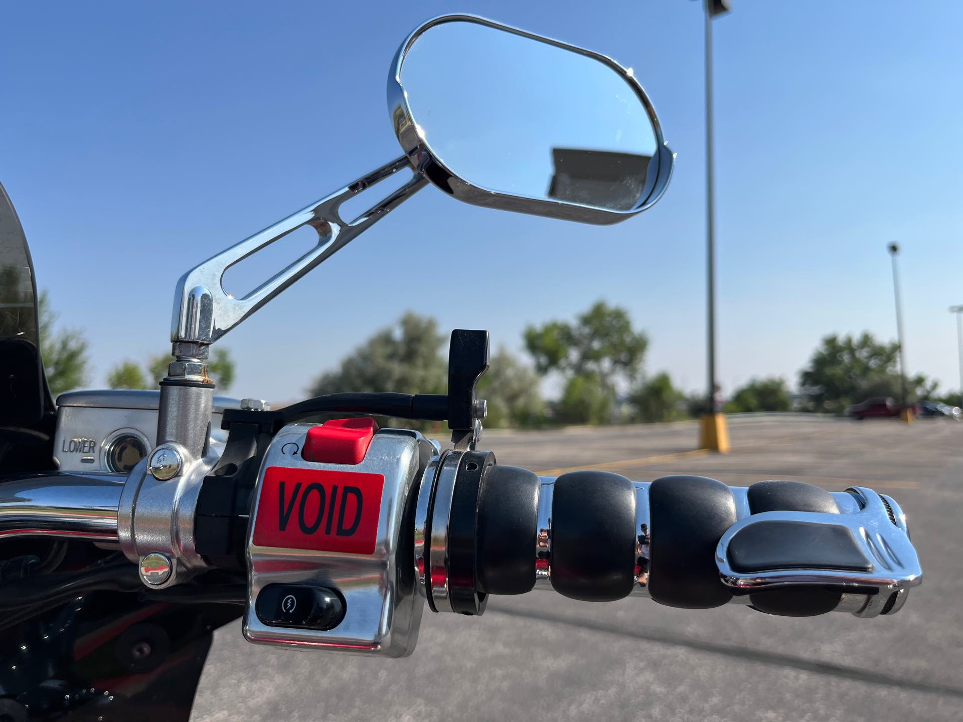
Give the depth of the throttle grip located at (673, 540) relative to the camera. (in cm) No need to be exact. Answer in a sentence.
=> The throttle grip located at (673, 540) appears at a camera distance of 28 cm.
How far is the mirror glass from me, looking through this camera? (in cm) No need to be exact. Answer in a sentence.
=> The mirror glass has a depth from the camera of 41 cm.
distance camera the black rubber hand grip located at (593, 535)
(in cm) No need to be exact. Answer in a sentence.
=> Measured from the camera, the black rubber hand grip located at (593, 535) is 29 cm away.
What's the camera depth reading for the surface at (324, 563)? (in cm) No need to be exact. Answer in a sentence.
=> The distance between the lens and the surface at (324, 563) is 28 cm.
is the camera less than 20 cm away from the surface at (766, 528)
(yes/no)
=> no
